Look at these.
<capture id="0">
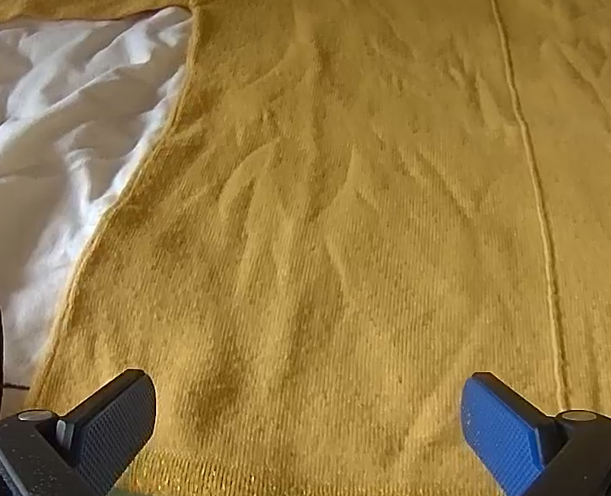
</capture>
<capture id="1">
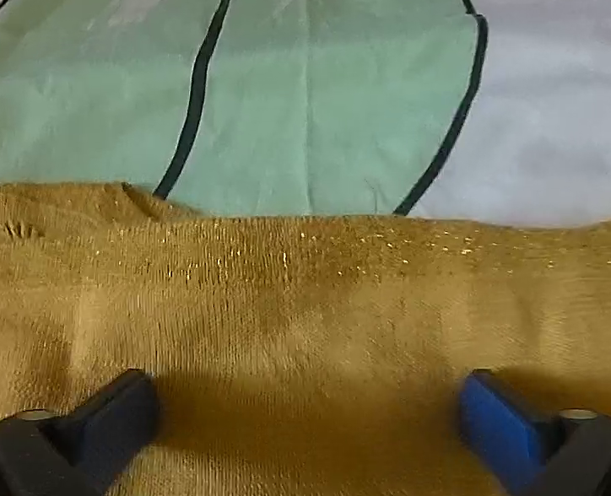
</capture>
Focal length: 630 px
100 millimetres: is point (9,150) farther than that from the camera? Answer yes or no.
yes
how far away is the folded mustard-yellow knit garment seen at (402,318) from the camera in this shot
148 millimetres
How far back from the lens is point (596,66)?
206 millimetres
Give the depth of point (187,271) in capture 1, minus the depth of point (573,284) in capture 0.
-62 millimetres
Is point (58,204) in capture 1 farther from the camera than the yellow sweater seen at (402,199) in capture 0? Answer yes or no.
no
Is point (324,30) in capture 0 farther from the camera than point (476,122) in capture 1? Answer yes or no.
yes
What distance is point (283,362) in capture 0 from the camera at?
201 millimetres
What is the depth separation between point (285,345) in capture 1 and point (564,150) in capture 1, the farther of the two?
41 millimetres
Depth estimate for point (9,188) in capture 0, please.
250 millimetres
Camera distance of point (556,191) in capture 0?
247 millimetres
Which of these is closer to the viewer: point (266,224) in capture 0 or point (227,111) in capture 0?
point (266,224) in capture 0
